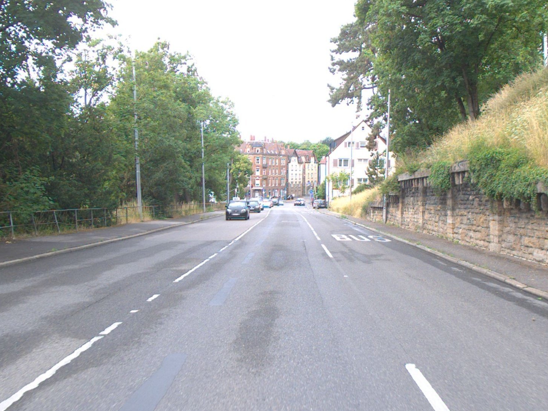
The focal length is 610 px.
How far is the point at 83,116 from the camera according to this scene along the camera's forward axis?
27.6m

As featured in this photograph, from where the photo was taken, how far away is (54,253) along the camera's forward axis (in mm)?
17390

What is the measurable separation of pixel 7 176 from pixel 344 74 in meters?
36.5

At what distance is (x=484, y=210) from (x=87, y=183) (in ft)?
58.7

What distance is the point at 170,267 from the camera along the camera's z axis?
1375cm

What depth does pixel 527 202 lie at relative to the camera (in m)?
14.8

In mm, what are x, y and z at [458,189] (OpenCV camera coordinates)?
(6676, -533, 21865)

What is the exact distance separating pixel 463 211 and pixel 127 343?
16.6 metres

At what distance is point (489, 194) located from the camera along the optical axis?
56.5 ft

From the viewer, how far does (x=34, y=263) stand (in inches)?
588

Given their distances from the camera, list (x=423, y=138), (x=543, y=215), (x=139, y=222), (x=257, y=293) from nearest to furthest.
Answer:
(x=257, y=293), (x=543, y=215), (x=139, y=222), (x=423, y=138)

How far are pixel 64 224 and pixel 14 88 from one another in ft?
21.7

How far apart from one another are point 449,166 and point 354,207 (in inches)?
1366

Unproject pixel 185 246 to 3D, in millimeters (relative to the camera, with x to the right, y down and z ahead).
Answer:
(-2842, 1262, 19875)

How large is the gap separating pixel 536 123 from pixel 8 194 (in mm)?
17182

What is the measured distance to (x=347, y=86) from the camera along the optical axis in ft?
163

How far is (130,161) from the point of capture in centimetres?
3506

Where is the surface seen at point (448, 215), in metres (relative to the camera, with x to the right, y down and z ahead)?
(6.60, 0.37, 22.80)

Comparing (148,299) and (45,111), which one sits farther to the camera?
(45,111)

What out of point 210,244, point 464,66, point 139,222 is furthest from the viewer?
point 139,222

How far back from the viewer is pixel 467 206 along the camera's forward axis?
67.5 ft

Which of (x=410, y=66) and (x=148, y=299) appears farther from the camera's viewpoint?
(x=410, y=66)

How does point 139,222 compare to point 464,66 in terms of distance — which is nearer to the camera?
point 464,66
